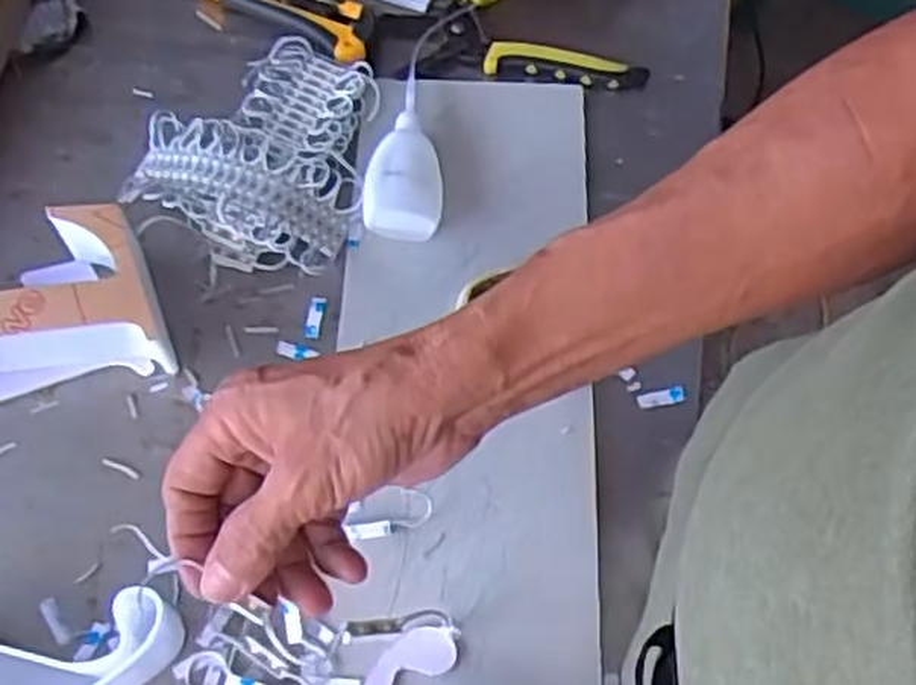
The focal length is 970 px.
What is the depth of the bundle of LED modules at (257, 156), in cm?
57.6
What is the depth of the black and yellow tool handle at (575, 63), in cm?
62.0
